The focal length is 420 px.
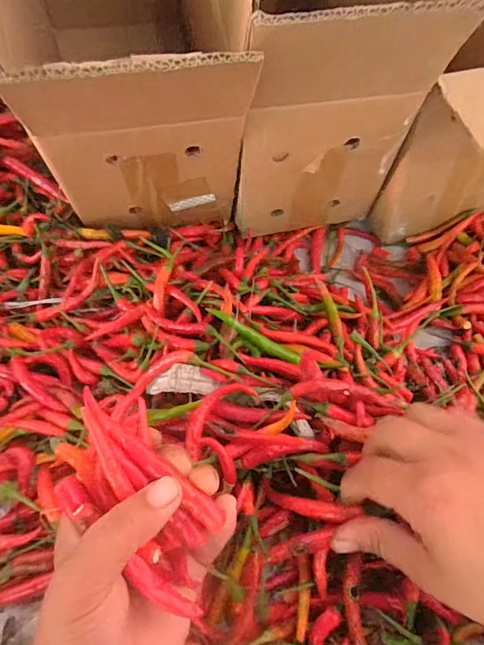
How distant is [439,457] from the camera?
0.210 meters

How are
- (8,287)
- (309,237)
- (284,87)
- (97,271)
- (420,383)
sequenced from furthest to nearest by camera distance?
(309,237), (8,287), (97,271), (420,383), (284,87)

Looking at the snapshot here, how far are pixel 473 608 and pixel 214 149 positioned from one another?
335 millimetres

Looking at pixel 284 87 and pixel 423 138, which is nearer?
pixel 284 87

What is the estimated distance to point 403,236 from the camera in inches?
17.81

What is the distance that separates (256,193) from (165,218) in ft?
0.323

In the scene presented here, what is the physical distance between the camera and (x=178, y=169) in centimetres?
35.6

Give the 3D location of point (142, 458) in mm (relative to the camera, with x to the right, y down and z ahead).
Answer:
(-48, 67, 205)

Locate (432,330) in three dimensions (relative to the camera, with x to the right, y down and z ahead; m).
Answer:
(0.180, 0.008, 0.393)

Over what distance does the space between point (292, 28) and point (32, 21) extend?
38.4 cm

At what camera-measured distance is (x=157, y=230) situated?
44.8 cm

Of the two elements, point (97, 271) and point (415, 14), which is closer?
point (415, 14)

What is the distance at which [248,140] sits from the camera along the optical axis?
1.106 ft

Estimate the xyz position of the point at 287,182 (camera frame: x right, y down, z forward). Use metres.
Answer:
(0.042, -0.128, 0.390)

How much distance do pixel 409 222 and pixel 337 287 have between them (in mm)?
111

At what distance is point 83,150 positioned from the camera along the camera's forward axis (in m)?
0.310

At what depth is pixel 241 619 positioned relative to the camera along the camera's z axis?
24.6 cm

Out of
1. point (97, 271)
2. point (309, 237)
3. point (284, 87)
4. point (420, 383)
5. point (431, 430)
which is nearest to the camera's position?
point (431, 430)

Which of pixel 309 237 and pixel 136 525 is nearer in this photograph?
pixel 136 525

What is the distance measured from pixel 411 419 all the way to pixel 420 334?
18.0cm

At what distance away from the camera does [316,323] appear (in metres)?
0.371

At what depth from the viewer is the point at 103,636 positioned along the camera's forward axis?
0.171 m

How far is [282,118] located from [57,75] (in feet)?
0.540
